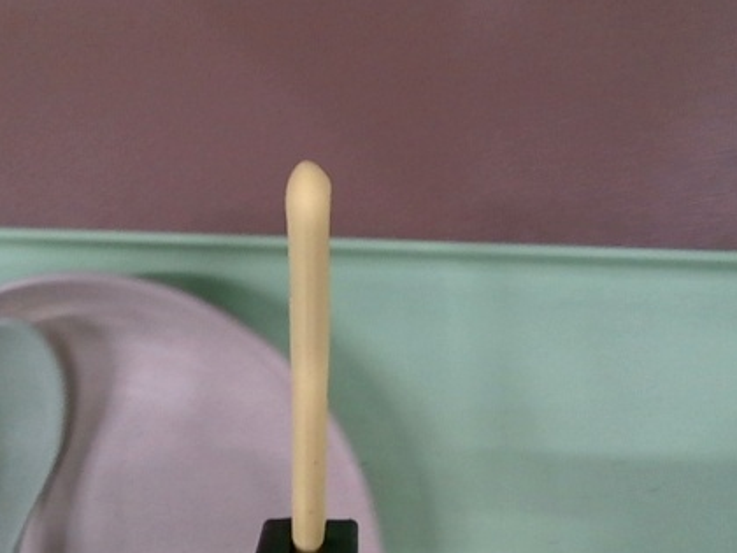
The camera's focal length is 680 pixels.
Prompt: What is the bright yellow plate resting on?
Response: The plate is pinkish, and it's on a pale green tray.

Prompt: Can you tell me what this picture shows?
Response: A pinkish plate with a rounded grey-green object on it sits in a pale green tray on a brown surface, with a beige stick-like gripper finger in front.

Prompt: dist the point at (x=307, y=359) to point (x=481, y=348)? Reply in plain English.
Response: roughly 0.118 m

Prompt: farther from camera: the point at (x=307, y=359) or point (x=171, y=485)? Reply in plain English.
Response: The farther one is point (x=171, y=485).

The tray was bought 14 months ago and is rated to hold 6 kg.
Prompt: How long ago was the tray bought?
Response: 14 months ago

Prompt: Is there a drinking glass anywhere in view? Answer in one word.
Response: No

